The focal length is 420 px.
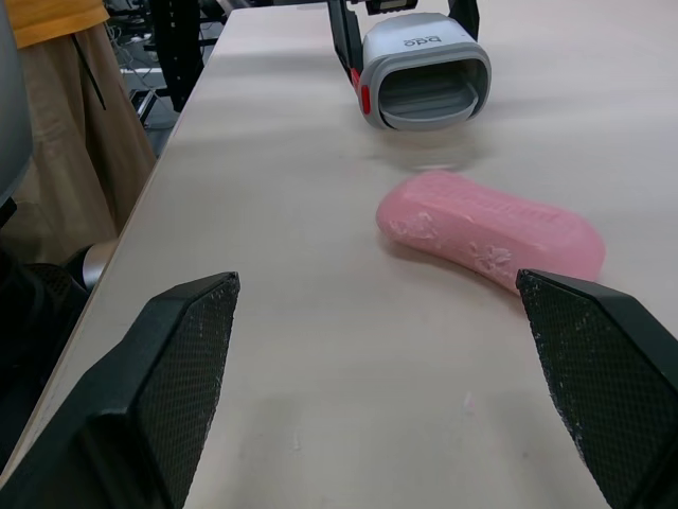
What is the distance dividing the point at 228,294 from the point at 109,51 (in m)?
0.764

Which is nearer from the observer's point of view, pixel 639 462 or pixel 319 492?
pixel 639 462

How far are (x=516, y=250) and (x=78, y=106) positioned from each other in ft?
2.288

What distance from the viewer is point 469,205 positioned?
0.551ft

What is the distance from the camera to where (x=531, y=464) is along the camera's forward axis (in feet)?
0.331

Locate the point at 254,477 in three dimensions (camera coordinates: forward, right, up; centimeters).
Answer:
(10.3, -2.1, -5.5)

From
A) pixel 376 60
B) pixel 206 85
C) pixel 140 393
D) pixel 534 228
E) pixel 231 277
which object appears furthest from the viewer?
pixel 206 85

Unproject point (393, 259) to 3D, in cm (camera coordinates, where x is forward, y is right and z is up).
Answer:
(17.1, 2.2, -0.1)

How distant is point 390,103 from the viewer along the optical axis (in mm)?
242

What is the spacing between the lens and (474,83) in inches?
9.50

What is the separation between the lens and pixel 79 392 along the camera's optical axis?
0.188 ft

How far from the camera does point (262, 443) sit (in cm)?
10.9

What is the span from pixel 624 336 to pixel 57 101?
2.306ft

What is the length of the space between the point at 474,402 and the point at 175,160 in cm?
24.1

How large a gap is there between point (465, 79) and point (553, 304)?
20.1cm

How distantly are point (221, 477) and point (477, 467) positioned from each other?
6.4cm

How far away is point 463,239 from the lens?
163mm

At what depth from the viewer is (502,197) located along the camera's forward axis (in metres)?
0.170

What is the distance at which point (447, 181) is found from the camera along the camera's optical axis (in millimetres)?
182

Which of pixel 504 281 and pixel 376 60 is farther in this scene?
pixel 376 60

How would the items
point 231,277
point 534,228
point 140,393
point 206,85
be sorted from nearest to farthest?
point 140,393 < point 231,277 < point 534,228 < point 206,85

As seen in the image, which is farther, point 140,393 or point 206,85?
point 206,85

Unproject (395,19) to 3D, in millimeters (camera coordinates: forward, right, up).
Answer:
(271, 37, 157)
